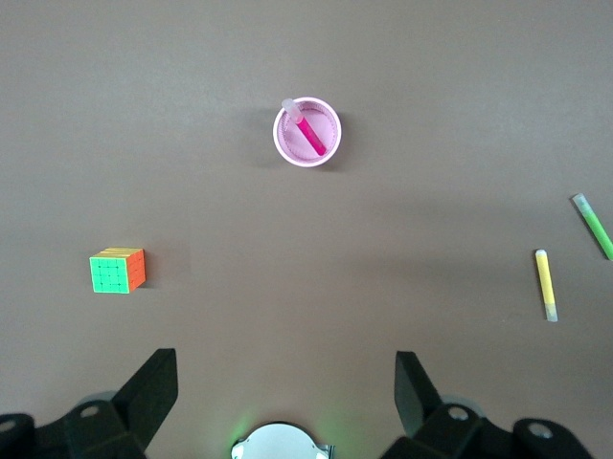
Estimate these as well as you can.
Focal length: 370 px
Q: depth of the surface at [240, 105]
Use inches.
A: 22.7 in
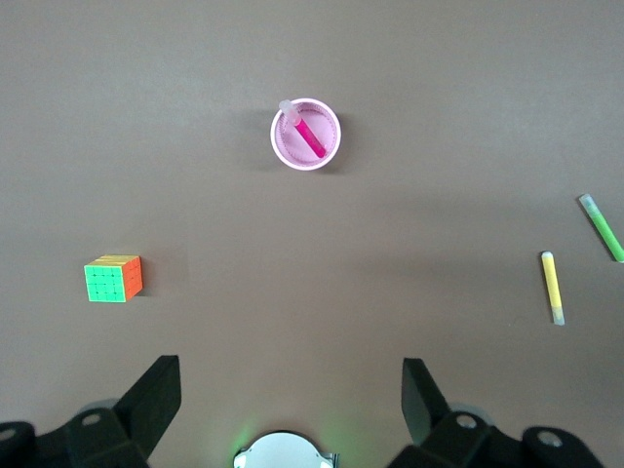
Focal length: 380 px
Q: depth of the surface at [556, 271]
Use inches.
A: 24.3 in
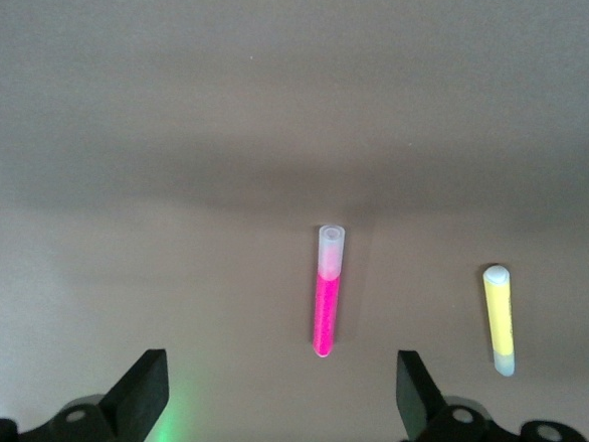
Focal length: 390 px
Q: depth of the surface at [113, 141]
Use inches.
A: 8.2 in
